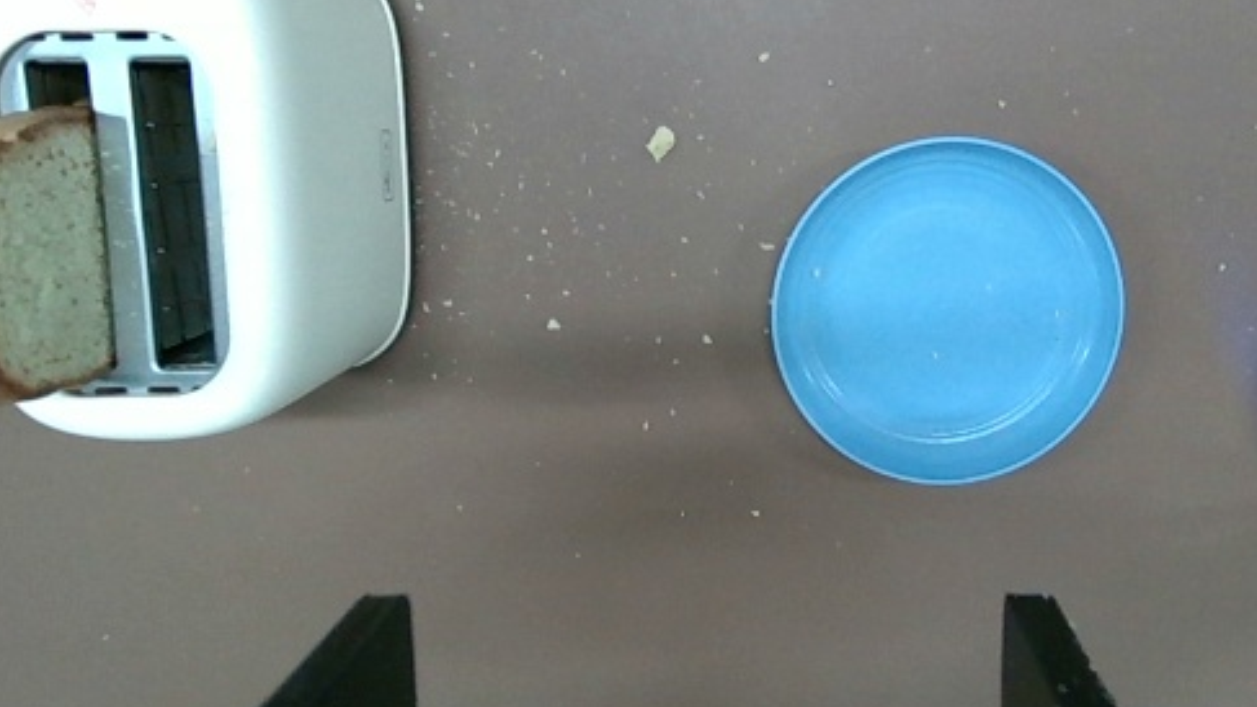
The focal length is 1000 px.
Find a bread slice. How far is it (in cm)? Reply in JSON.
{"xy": [24, 238], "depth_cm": 36.5}
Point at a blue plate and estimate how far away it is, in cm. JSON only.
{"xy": [948, 292], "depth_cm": 57.8}
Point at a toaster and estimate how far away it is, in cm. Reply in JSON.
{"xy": [231, 52], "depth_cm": 40.0}
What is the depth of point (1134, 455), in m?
0.600
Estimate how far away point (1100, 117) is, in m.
0.573
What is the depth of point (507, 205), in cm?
57.0
